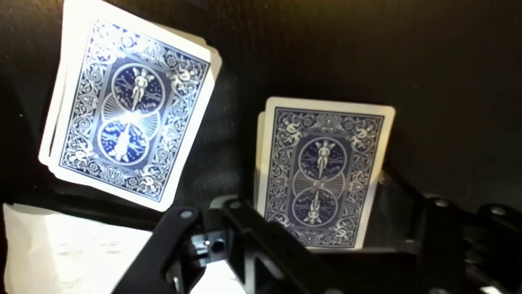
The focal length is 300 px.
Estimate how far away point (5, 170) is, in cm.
16.4
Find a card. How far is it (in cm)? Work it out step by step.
Pixel: (325, 137)
Opposite edges: (260, 169), (376, 179)
Span in pixels = sqrt((376 - 260)**2 + (179 - 169)**2) = 116 px
Actual span ~ 6.0 cm
Distance from the camera = focal length * actual span / span in pixels = 300 * 6.0 / 116 = 15.5 cm
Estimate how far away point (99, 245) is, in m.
0.179
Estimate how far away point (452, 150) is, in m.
0.157
